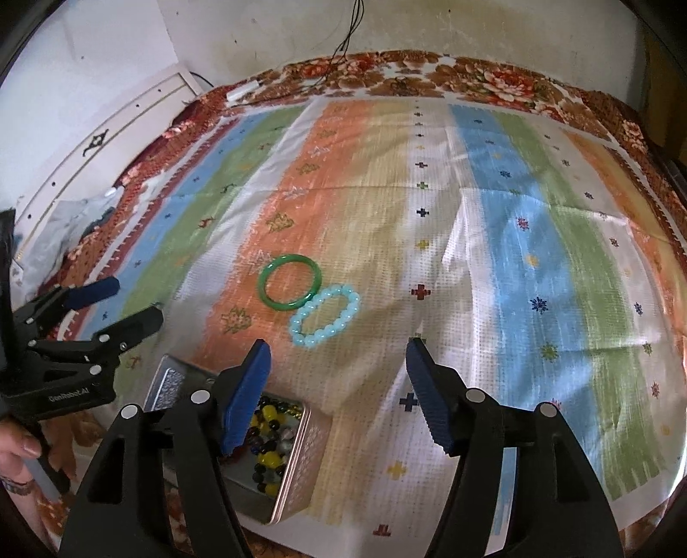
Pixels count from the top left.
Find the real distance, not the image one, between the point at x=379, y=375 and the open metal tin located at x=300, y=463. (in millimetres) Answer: 104 millimetres
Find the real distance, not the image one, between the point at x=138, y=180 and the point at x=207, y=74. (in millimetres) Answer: 762 millimetres
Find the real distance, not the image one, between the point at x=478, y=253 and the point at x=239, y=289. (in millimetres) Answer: 283 millimetres
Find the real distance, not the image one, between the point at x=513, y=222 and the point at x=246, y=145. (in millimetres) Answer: 566 millimetres
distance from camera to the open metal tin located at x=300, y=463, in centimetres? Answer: 13.4 centimetres
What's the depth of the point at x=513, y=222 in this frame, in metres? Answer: 0.287 metres
